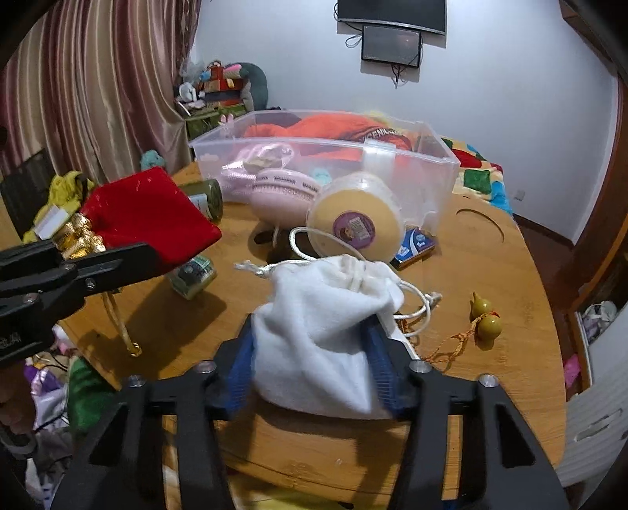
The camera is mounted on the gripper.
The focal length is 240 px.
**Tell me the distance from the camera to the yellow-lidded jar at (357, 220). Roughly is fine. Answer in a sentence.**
The yellow-lidded jar at (357, 220) lies at roughly 152 mm from the camera.

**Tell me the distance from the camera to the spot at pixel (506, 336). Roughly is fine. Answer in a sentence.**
The spot at pixel (506, 336) lies at roughly 134 mm from the camera.

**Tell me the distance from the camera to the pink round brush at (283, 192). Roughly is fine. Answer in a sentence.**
The pink round brush at (283, 192) lies at roughly 166 mm from the camera.

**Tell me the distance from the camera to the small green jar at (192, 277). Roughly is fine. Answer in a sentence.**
The small green jar at (192, 277) lies at roughly 165 mm from the camera.

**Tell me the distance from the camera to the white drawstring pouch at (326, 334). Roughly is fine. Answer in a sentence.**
The white drawstring pouch at (326, 334) lies at roughly 96 mm from the camera.

